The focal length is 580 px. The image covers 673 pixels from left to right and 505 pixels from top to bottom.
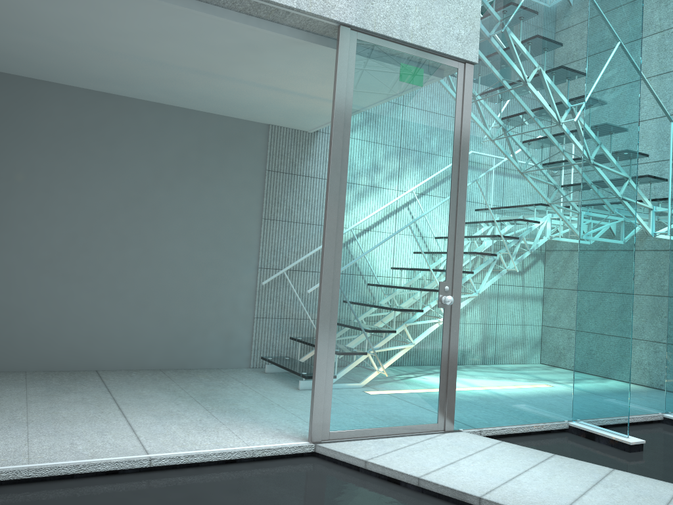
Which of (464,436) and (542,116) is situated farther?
(542,116)

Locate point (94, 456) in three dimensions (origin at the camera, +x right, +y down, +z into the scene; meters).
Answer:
(-0.99, 0.91, 2.38)

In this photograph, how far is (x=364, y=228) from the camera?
294 centimetres

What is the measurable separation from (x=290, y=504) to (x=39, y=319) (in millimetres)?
2644

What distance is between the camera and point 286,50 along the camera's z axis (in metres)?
3.19

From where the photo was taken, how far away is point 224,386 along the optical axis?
392 centimetres

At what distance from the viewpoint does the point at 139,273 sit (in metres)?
4.32

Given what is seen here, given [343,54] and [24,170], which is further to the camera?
[24,170]

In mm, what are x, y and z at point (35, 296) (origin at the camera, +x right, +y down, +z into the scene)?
(-2063, 438, 3989)

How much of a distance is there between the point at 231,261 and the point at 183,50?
1848mm

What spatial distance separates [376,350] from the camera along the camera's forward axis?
2956 mm

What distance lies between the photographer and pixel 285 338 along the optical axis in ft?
15.9

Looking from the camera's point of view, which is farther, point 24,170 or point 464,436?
point 24,170

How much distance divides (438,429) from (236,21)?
234cm

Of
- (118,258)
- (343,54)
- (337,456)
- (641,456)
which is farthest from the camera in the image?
(118,258)

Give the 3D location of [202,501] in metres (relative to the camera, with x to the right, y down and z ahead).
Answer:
(-0.49, 0.99, 2.14)

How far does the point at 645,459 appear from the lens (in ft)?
10.2

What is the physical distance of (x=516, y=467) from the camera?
2606 millimetres

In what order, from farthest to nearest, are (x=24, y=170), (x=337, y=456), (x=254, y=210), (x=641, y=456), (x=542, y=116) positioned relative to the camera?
1. (x=254, y=210)
2. (x=24, y=170)
3. (x=542, y=116)
4. (x=641, y=456)
5. (x=337, y=456)

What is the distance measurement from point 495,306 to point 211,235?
7.55ft

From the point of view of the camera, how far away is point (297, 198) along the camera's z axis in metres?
4.93

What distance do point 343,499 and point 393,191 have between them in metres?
1.49

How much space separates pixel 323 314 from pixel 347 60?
1262 mm
